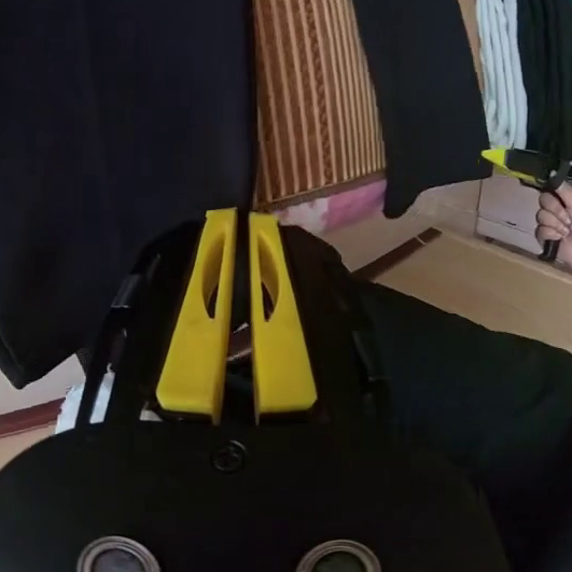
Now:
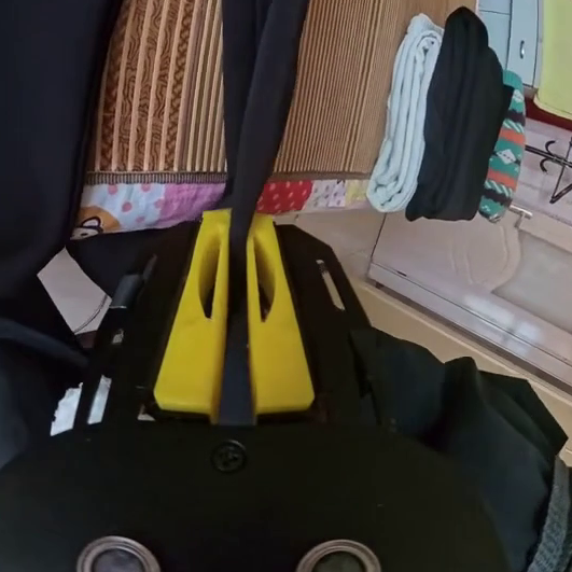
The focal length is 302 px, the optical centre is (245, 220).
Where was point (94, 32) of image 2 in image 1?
[244, 66]
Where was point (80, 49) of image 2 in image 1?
[236, 86]
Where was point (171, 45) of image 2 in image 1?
[309, 61]
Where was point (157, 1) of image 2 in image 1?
[284, 19]
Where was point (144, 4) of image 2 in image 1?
[274, 26]
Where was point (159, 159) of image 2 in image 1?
[322, 175]
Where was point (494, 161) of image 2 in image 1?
out of view
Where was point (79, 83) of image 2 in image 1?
[244, 121]
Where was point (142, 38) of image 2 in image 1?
[283, 60]
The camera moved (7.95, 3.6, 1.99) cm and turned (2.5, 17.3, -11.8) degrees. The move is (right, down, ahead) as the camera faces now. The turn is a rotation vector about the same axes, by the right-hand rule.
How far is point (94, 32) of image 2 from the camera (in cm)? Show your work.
Match in image 1: (244, 66)
Lens distortion: too large to triangulate
Estimated depth ≈ 19.9 cm
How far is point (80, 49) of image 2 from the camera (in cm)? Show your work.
Match in image 1: (236, 86)
Lens distortion: too large to triangulate
Estimated depth ≈ 19.7 cm
